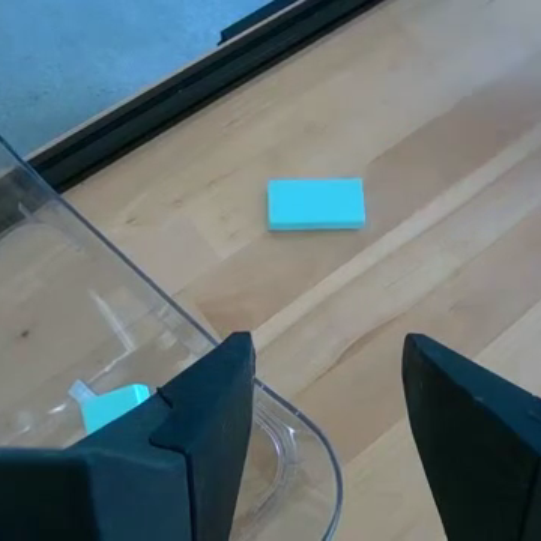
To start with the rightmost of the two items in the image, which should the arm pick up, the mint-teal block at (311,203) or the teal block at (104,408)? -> The mint-teal block
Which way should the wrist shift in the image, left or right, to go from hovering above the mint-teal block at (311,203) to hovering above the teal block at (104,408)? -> Left
